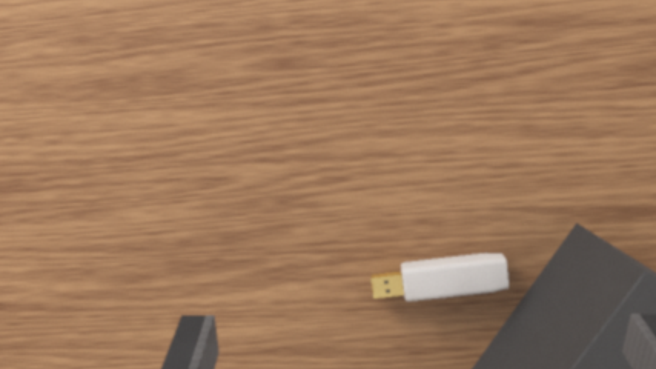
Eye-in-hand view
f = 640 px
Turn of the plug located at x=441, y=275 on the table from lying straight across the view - 8°
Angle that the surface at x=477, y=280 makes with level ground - 0°
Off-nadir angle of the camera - 10°
